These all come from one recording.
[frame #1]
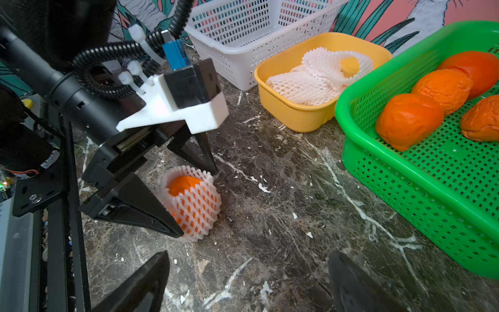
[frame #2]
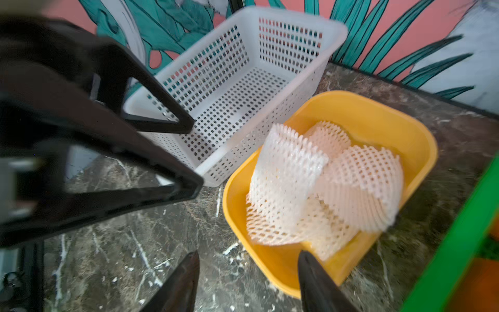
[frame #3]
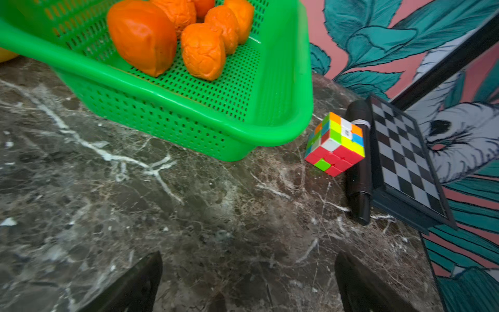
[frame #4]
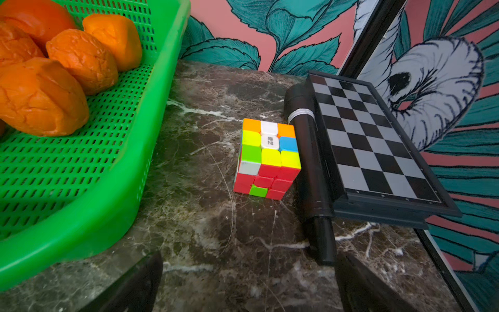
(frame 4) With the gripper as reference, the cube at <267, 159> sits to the right.
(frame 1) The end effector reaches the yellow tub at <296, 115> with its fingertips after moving 7.9 cm right, 2.1 cm up and 22.3 cm forward.
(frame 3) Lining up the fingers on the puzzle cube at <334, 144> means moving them 11.5 cm right and 0.2 cm up.
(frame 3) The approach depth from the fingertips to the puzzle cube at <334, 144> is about 15.6 cm.
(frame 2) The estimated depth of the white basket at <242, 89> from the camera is 41.9 cm.
